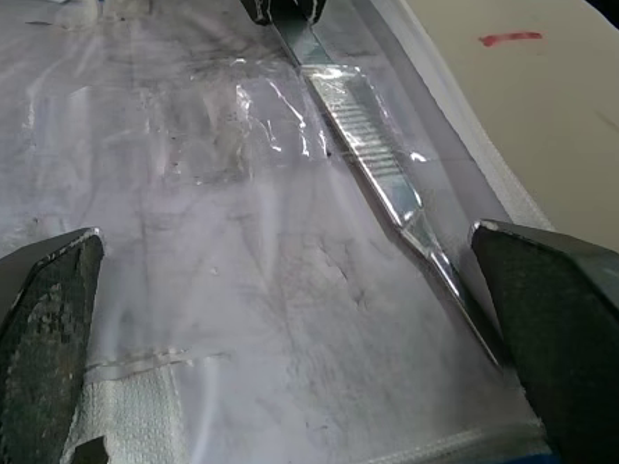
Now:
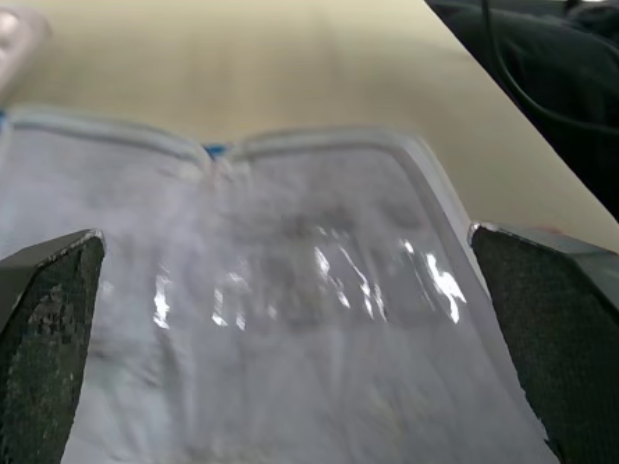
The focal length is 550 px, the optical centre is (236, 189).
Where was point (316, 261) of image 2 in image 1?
[237, 102]
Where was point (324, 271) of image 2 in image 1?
[248, 112]
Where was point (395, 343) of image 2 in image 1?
[345, 190]
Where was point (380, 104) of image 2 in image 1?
out of view
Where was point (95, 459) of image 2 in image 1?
out of view
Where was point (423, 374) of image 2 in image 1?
[383, 223]
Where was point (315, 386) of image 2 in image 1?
[241, 256]
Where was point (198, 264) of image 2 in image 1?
[78, 123]
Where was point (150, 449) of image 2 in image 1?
hidden
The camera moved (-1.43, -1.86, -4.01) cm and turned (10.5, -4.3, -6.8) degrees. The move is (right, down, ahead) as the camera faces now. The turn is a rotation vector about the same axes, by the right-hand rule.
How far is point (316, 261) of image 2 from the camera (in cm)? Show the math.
Match in image 1: (237, 102)
Lens distortion: small
Corrected for the turn = (237, 102) rotated by (-10.5, 4.3, 6.8) degrees = (282, 206)
Disparity in y = 206 - 261 = -55 px
Pixels from centre = 206 - 189 = 17 px
Depth = (focal length · move down - pixels from centre · move ahead) / disparity = (550 · (-1.86) - 17 · (-4.01)) / (-55) = (-1023 - (-68.17)) / (-55) = -954.83 / (-55) = 17.4 cm
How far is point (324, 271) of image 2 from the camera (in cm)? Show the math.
Match in image 1: (248, 112)
Lens distortion: small
Corrected for the turn = (248, 112) rotated by (-10.5, 4.3, 6.8) degrees = (292, 217)
Disparity in y = 217 - 271 = -54 px
Pixels from centre = 217 - 189 = 28 px
Depth = (focal length · move down - pixels from centre · move ahead) / disparity = (550 · (-1.86) - 28 · (-4.01)) / (-54) = (-1023 - (-112.28)) / (-54) = -910.72 / (-54) = 16.9 cm
